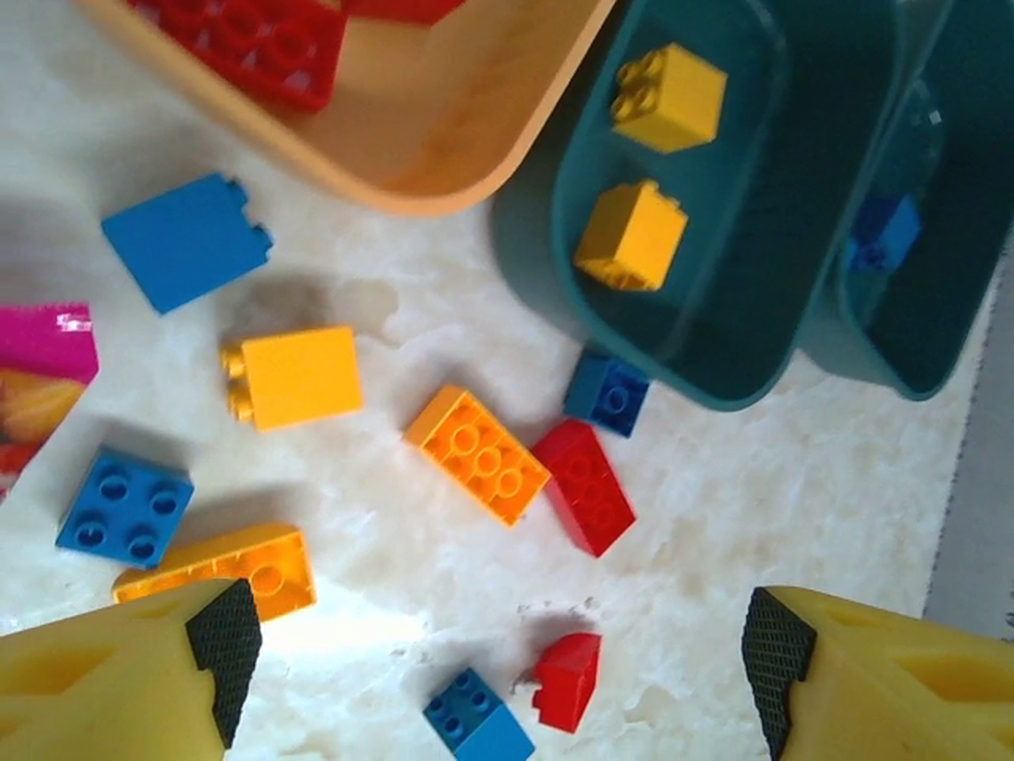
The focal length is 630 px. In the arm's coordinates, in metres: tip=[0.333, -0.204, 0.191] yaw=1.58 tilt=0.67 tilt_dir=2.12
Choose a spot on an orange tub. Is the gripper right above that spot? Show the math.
Orange tub: pixel (460, 110)
Where the gripper would land: (245, 423)
Gap right in the image ≈ 0.089 m
Gap up in the image ≈ 0.126 m
Image right, in the arm's axes = (cos(yaw), sin(yaw)) = (cos(1.58), sin(1.58)) = (-0.009, 1.000)
Image up, in the arm's axes = (-sin(yaw), cos(yaw)) = (-1.000, -0.009)
Move = gap right × image right + gap up × image up = 0.089 × (-0.009, 1.000) + 0.126 × (-1.000, -0.009) = (-0.127, 0.088) m
Target = tip + move = (0.333, -0.204) + (-0.127, 0.088) = (0.206, -0.116) m
Distance to move = √((-0.127)² + 0.088²) = 0.155 m
Lined up (within 0.02 m)? 0.155 ≥ 0.02, so no
